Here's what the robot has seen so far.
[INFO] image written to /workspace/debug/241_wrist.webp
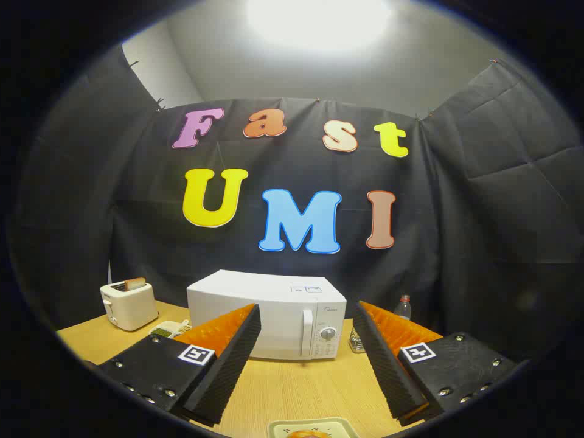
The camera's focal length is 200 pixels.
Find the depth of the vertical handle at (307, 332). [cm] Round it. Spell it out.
forty centimetres
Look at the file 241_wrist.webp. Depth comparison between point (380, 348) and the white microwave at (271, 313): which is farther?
the white microwave at (271, 313)
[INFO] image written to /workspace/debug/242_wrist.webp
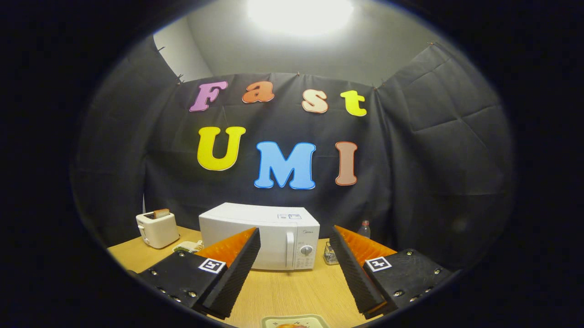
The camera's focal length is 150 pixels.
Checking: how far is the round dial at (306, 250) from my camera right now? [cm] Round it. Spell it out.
forty-one centimetres
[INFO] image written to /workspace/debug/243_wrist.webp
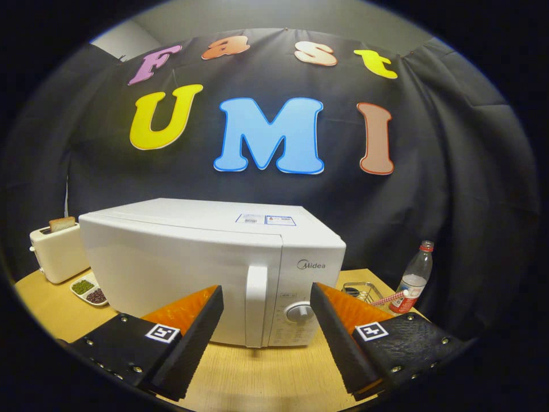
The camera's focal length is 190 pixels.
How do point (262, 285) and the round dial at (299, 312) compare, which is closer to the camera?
point (262, 285)
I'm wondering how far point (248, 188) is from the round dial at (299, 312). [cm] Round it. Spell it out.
forty-three centimetres
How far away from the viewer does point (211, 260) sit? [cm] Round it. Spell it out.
seventeen centimetres
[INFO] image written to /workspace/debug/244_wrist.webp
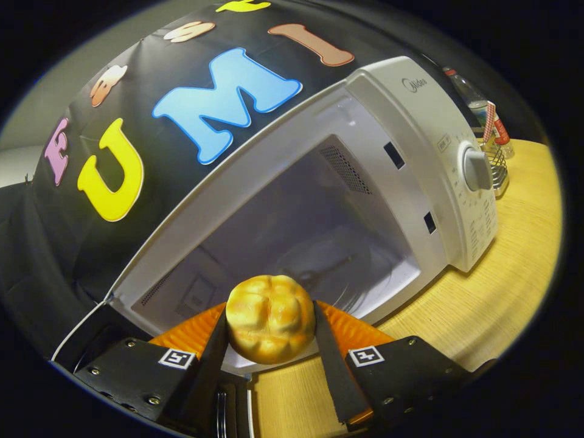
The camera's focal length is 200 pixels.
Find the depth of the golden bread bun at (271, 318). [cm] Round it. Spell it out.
ten centimetres
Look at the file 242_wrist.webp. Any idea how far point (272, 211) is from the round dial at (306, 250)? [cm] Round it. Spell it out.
twenty-three centimetres
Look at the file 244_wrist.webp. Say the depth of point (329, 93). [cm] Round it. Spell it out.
twelve centimetres
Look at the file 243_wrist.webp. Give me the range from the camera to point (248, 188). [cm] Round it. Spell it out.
fifty-five centimetres
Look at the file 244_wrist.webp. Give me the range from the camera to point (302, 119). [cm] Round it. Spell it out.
twelve centimetres
